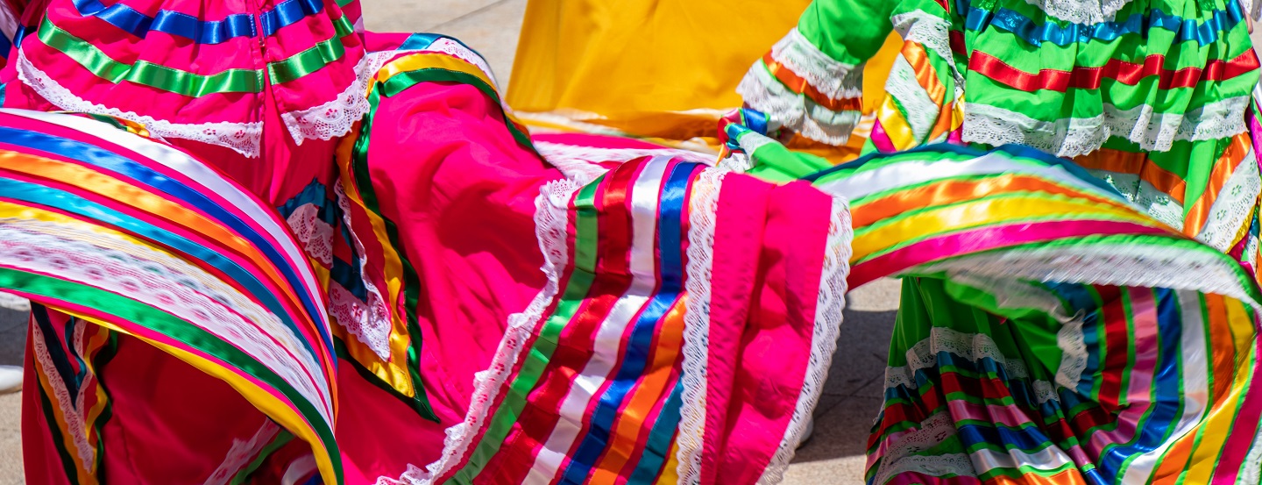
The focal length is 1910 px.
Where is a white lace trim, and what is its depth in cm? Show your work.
Position in the image: (1104, 126)
Opposite edges: (963, 134), (1244, 121)
Size in pixels = sqrt((1244 - 963)^2 + (134 - 121)^2) = 281 px
Actual size ≈ 46.7 cm
Depth = focal length * actual size / size in pixels = 1910 * 46.7 / 281 = 317.4 cm
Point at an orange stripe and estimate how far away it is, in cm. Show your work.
Position in the image: (954, 195)
Opposite edges: (851, 210), (1121, 205)
Size in pixels = sqrt((1121 - 851)^2 + (210 - 205)^2) = 270 px
Actual size ≈ 39.9 cm
Depth = focal length * actual size / size in pixels = 1910 * 39.9 / 270 = 282.3 cm
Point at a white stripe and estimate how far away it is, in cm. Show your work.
Position in the image: (944, 169)
Opposite edges: (820, 184), (1098, 187)
Size in pixels = sqrt((1098 - 820)^2 + (187 - 184)^2) = 278 px
Actual size ≈ 41.5 cm
Depth = focal length * actual size / size in pixels = 1910 * 41.5 / 278 = 285.1 cm
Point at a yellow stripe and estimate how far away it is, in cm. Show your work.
Position in the image: (980, 220)
Opposite edges: (856, 235), (1159, 223)
Size in pixels = sqrt((1159 - 856)^2 + (235 - 223)^2) = 303 px
Actual size ≈ 44.2 cm
Depth = focal length * actual size / size in pixels = 1910 * 44.2 / 303 = 278.6 cm
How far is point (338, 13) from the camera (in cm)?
324.2
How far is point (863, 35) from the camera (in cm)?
333.2
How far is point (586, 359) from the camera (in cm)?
312.5
